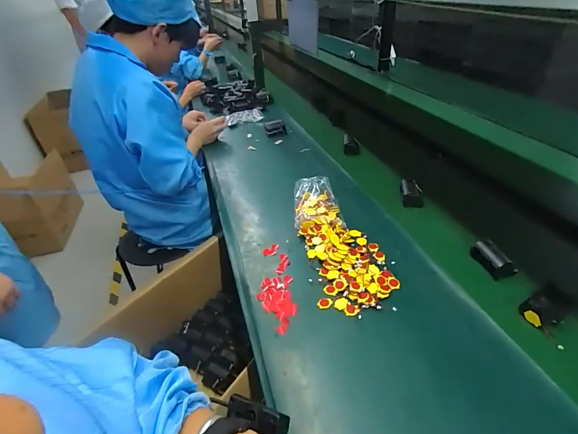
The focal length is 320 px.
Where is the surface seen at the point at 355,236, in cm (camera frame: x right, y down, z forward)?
(14.0, 4.1, 67.1)

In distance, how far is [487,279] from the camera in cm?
56.6

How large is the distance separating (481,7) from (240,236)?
1.832 ft

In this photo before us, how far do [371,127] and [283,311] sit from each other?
0.953 metres

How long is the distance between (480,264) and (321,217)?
31.5 centimetres

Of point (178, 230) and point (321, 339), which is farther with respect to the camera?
point (178, 230)

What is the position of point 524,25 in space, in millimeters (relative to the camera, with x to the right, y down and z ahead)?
(1027, -835, 1376)

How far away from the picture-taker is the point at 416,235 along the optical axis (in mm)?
683

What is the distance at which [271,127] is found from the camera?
114.7 cm

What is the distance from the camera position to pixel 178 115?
95.1cm

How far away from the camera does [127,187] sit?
3.225 feet

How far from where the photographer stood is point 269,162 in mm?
1040

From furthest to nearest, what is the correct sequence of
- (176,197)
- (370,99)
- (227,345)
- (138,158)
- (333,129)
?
(370,99) > (333,129) > (176,197) > (138,158) > (227,345)

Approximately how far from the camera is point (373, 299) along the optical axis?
53.9 cm

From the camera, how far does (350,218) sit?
768mm

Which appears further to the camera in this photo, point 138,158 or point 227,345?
point 138,158

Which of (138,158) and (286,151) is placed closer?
(138,158)

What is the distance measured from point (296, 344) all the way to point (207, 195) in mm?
711

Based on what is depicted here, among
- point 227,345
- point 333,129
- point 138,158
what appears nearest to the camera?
point 227,345

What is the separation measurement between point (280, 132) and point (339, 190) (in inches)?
16.03

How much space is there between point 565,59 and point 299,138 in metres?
1.129

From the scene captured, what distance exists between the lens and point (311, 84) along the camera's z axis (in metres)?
1.766

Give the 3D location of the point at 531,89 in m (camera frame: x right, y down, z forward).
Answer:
(1.101, -0.577, 1.438)
